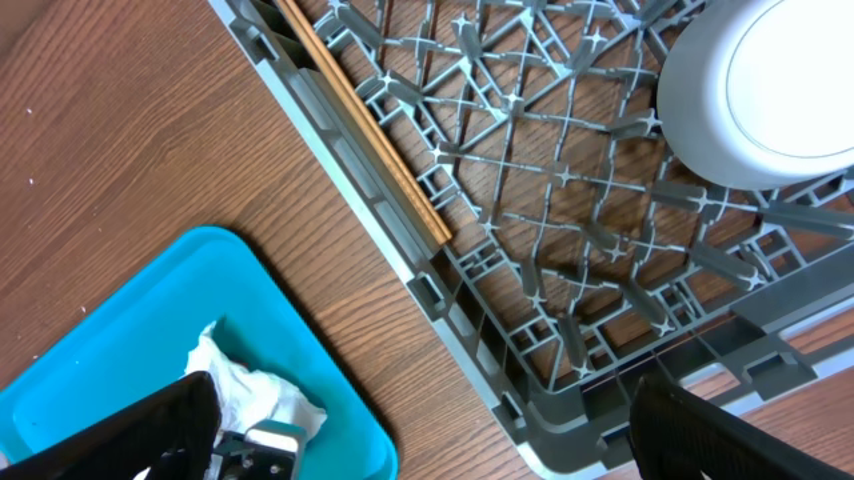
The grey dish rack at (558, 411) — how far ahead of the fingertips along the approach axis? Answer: Close to 16.6 centimeters.
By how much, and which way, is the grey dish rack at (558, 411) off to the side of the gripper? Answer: 9.9 centimeters right, approximately.
